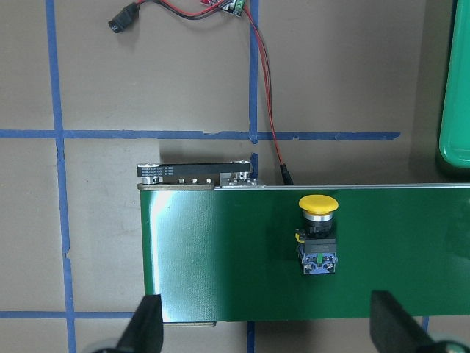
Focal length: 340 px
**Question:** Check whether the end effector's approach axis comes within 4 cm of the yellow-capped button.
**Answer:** No.

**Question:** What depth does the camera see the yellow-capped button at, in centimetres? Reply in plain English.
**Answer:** Seen from the camera, the yellow-capped button lies at a depth of 34.6 cm.

